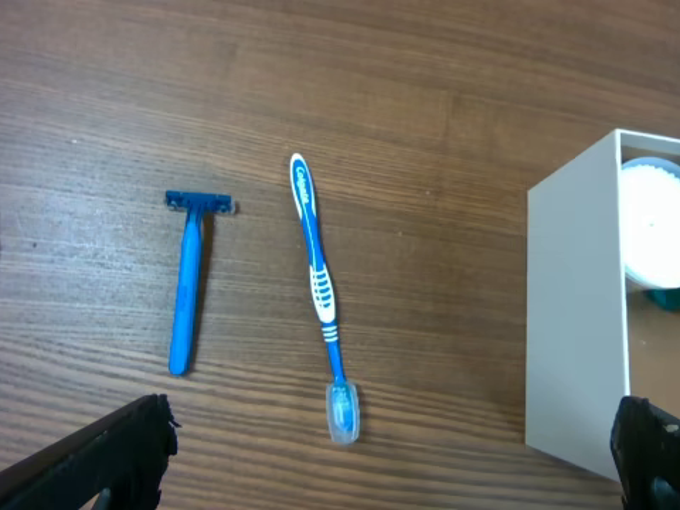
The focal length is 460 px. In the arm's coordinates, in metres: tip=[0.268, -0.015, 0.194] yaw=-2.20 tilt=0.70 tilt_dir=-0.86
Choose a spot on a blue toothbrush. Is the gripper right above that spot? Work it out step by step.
Blue toothbrush: at (342, 397)
Spot straight below the gripper: (331, 380)
Error right in the picture ≈ 0.006 m
Error up in the picture ≈ -0.009 m
Picture right, in the arm's axes = (cos(yaw), sin(yaw)) = (cos(-2.20), sin(-2.20)) = (-0.589, -0.808)
Picture up, in the arm's axes = (-sin(yaw), cos(yaw)) = (0.808, -0.589)
Move = error right · picture right + error up · picture up = 0.006 · (-0.589, -0.808) + (-0.009) · (0.808, -0.589) = (-0.011, 0.000) m
Target = tip + move = (0.268, -0.015) + (-0.011, 0.000) = (0.257, -0.015) m
Length of the move = √((-0.011)² + 0.000²) = 0.011 m
Lined up (within 0.02 m)? 0.011 < 0.02, so yes
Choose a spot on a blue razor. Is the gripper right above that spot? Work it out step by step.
Blue razor: at (200, 203)
Spot straight below the gripper: (331, 380)
Error right in the picture ≈ -0.085 m
Error up in the picture ≈ 0.107 m
Picture right, in the arm's axes = (cos(yaw), sin(yaw)) = (cos(-2.20), sin(-2.20)) = (-0.589, -0.808)
Picture up, in the arm's axes = (-sin(yaw), cos(yaw)) = (0.808, -0.589)
Move = error right · picture right + error up · picture up = -0.085 · (-0.589, -0.808) + 0.107 · (0.808, -0.589) = (0.137, 0.006) m
Target = tip + move = (0.268, -0.015) + (0.137, 0.006) = (0.405, -0.009) m
Length of the move = √(0.137² + 0.006²) = 0.137 m
Lined up (within 0.02 m)? 0.137 ≥ 0.02, so no
